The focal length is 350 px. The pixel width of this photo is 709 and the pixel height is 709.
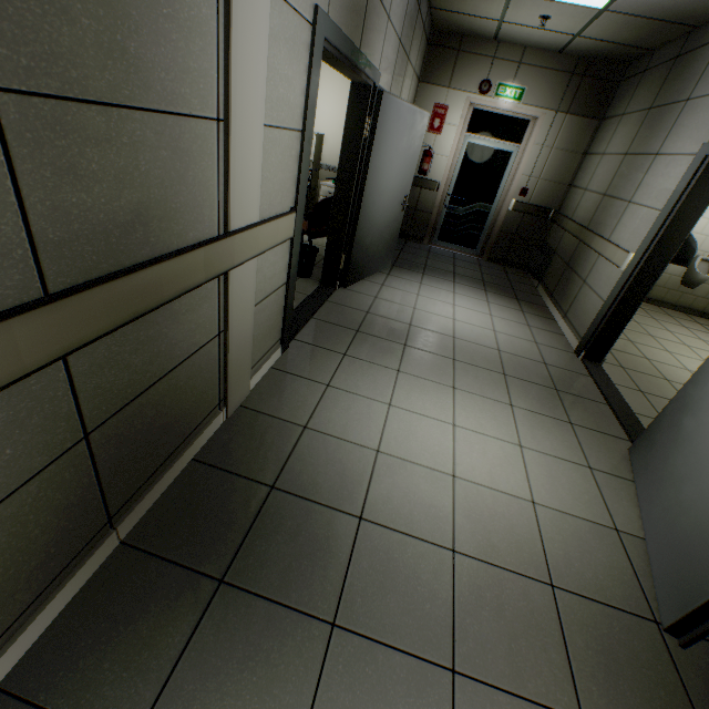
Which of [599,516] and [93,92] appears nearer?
[93,92]

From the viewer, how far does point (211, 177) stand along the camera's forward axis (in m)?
1.45

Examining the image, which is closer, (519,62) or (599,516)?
(599,516)

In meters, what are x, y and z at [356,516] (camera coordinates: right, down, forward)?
(0.01, 0.86, 1.87)

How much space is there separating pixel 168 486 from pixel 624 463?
3.11 meters

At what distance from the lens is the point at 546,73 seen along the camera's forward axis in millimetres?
5676

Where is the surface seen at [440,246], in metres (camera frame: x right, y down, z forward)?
(1.80, -2.26, 7.43)

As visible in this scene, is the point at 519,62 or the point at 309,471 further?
the point at 519,62

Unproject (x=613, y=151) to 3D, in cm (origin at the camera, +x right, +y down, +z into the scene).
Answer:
(358, -281, 491)

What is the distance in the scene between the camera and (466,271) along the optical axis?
6.25 metres

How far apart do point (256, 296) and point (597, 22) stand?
532 centimetres

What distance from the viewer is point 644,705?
56.2 inches

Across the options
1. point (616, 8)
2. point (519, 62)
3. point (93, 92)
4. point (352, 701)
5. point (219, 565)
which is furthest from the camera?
point (519, 62)

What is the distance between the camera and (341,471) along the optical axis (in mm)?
2102

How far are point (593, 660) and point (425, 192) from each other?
7007 mm

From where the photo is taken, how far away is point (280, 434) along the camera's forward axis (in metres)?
2.25

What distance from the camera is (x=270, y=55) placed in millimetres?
1608

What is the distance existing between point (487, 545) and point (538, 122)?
6.84 m

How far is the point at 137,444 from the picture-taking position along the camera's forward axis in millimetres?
1502

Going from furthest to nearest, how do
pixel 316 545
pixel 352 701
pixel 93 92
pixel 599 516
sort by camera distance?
pixel 599 516, pixel 316 545, pixel 352 701, pixel 93 92

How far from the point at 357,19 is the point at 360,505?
10.6ft

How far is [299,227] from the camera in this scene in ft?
8.25

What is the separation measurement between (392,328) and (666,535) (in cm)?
261
